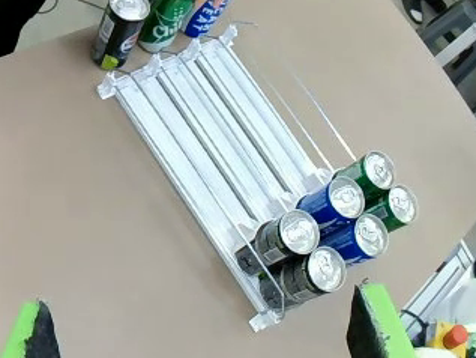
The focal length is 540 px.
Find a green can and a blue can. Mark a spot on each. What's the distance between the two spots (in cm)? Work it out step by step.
Green can: at (397, 208), depth ≈ 63.0 cm
Blue can: at (337, 203), depth ≈ 60.0 cm
Gap in the image plane ≈ 9.2 cm
Depth gap = 63.0 - 60.0 = 3.0 cm
Straight-line distance = √(gap in the image plane² + depth gap²) = √(9.2² + 3.0²) = 9.7 cm
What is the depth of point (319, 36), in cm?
92.2
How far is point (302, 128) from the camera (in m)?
0.819
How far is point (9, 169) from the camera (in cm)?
63.5
